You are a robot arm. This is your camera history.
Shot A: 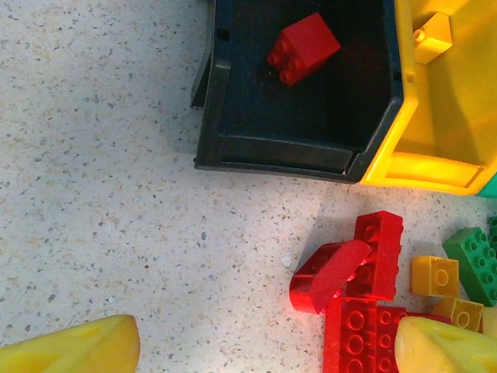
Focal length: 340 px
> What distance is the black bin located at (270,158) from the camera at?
220 millimetres
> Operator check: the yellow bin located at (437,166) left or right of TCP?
right
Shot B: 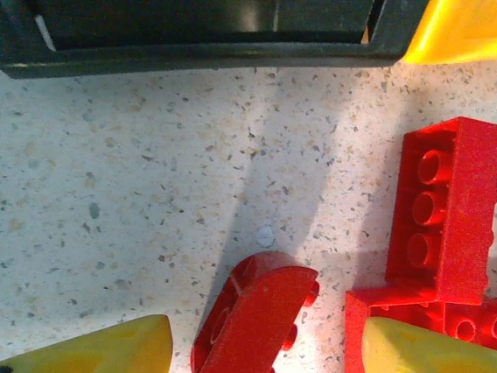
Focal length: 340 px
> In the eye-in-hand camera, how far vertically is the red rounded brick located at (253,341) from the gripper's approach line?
down: 12 millimetres
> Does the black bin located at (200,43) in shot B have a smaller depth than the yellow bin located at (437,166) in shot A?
yes
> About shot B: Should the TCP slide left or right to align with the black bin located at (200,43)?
left
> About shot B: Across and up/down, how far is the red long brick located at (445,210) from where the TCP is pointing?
right: 65 millimetres; up: 17 millimetres
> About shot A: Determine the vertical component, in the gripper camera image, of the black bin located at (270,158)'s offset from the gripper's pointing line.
up: 2 millimetres
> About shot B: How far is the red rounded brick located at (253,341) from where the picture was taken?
106 millimetres
